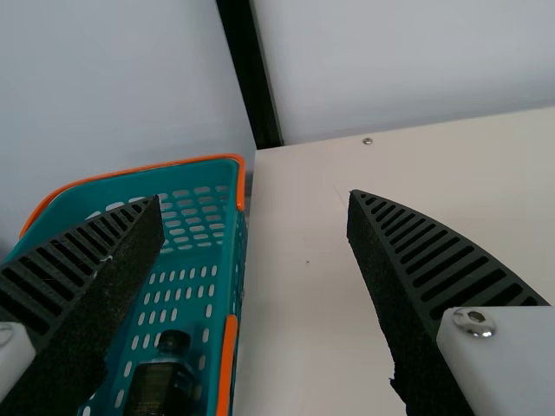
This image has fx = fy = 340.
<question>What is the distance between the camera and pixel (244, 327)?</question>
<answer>roughly 13.4 inches</answer>
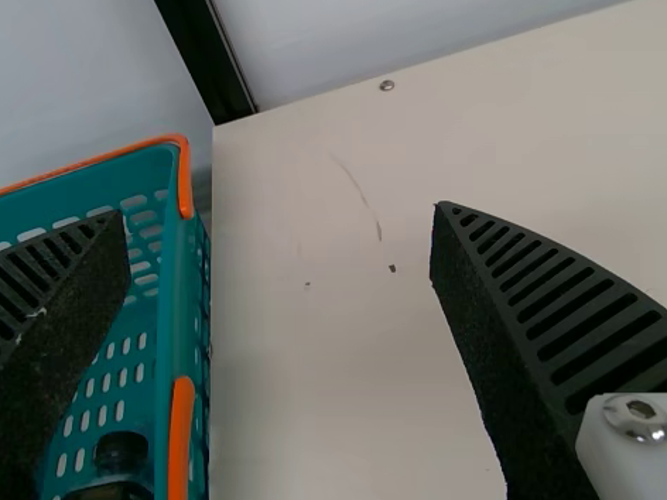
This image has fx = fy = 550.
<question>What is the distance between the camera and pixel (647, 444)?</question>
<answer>roughly 2.7 inches</answer>
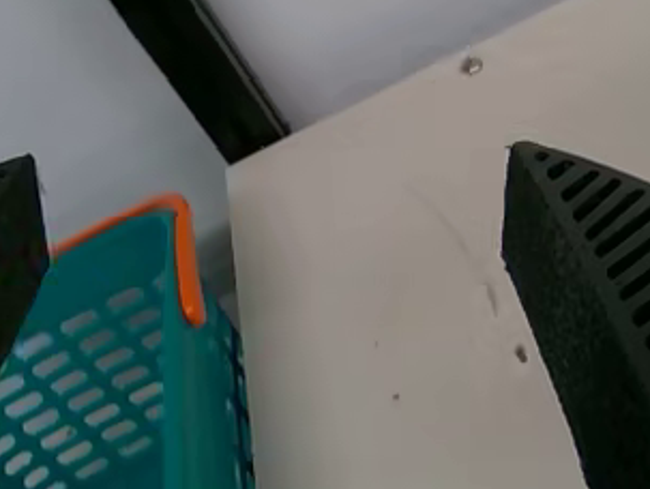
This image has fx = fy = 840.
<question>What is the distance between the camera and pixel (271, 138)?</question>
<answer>roughly 22.7 inches</answer>
